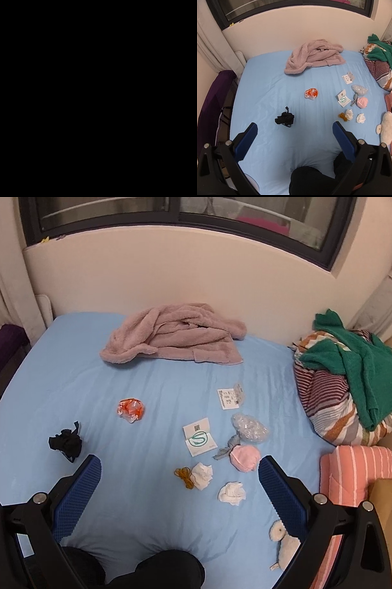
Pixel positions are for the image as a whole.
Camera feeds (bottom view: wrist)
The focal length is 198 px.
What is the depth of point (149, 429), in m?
0.649
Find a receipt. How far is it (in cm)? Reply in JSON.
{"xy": [229, 394], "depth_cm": 74.2}
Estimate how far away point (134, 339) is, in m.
0.669
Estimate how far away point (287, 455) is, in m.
0.634
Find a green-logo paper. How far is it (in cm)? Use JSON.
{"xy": [198, 436], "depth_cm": 64.9}
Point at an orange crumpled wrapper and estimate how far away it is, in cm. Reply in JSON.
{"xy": [130, 409], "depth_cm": 63.5}
